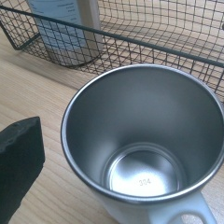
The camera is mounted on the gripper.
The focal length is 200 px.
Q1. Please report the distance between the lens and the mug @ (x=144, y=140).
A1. The mug @ (x=144, y=140) sits about 160 millimeters away.

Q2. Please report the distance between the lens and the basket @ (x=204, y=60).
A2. The basket @ (x=204, y=60) sits about 156 millimeters away.

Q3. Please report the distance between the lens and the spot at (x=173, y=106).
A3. The spot at (x=173, y=106) sits about 137 millimeters away.

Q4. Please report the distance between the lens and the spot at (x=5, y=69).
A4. The spot at (x=5, y=69) sits about 322 millimeters away.

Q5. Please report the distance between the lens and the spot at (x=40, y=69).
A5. The spot at (x=40, y=69) sits about 309 millimeters away.

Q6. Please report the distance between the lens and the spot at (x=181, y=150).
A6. The spot at (x=181, y=150) sits about 137 millimeters away.

